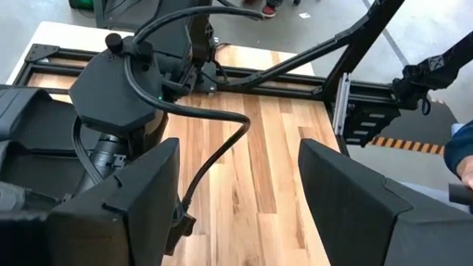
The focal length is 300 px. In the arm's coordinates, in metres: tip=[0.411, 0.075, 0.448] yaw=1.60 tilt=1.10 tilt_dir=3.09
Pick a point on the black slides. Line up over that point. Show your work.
Black slides: pixel (3, 118)
Going straight down, the gripper lands: below the image
Offset right in the image ≈ -0.248 m
Offset up in the image ≈ 0.179 m
Image right, in the arm's axes = (cos(yaw), sin(yaw)) = (cos(1.60), sin(1.60)) = (-0.029, 1.000)
Image up, in the arm's axes = (-sin(yaw), cos(yaw)) = (-1.000, -0.029)
Move = offset right × image right + offset up × image up = -0.248 × (-0.029, 1.000) + 0.179 × (-1.000, -0.029) = (-0.172, -0.253) m
New position = tip + move = (0.411, 0.075) + (-0.172, -0.253) = (0.239, -0.178) m
Length of the move = √((-0.172)² + (-0.253)²) = 0.306 m
Lined up to begin with (within 0.02 m)? 0.306 ≥ 0.02, so no
